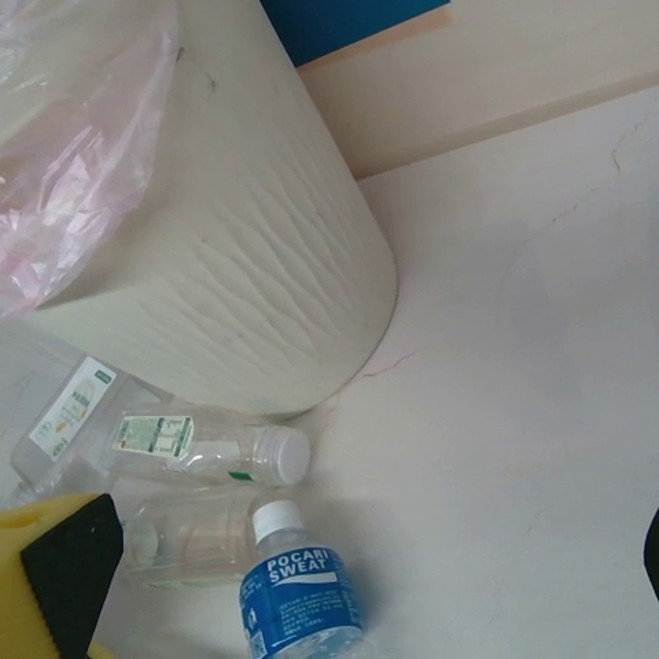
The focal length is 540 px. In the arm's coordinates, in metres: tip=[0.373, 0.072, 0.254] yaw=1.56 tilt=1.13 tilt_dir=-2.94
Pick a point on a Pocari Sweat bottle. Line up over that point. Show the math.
Pocari Sweat bottle: at (299, 610)
Going straight down, the gripper lands at: (574, 643)
Error right in the image ≈ -0.128 m
Error up in the image ≈ 0.016 m
Image right, in the arm's axes = (cos(yaw), sin(yaw)) = (cos(1.56), sin(1.56)) = (0.011, 1.000)
Image up, in the arm's axes = (-sin(yaw), cos(yaw)) = (-1.000, 0.011)
Move = error right × image right + error up × image up = -0.128 × (0.011, 1.000) + 0.016 × (-1.000, 0.011) = (-0.017, -0.128) m
Target = tip + move = (0.373, 0.072) + (-0.017, -0.128) = (0.356, -0.056) m
Length of the move = √((-0.017)² + (-0.128)²) = 0.129 m
Lined up to begin with (within 0.02 m)? 0.129 ≥ 0.02, so no
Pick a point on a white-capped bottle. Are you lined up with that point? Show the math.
White-capped bottle: at (202, 445)
Going straight down, the gripper lands at: (574, 643)
Error right in the image ≈ -0.224 m
Error up in the image ≈ 0.126 m
Image right, in the arm's axes = (cos(yaw), sin(yaw)) = (cos(1.56), sin(1.56)) = (0.011, 1.000)
Image up, in the arm's axes = (-sin(yaw), cos(yaw)) = (-1.000, 0.011)
Move = error right × image right + error up × image up = -0.224 × (0.011, 1.000) + 0.126 × (-1.000, 0.011) = (-0.128, -0.223) m
Target = tip + move = (0.373, 0.072) + (-0.128, -0.223) = (0.245, -0.151) m
Length of the move = √((-0.128)² + (-0.223)²) = 0.257 m
Lined up (within 0.02 m)? 0.257 ≥ 0.02, so no
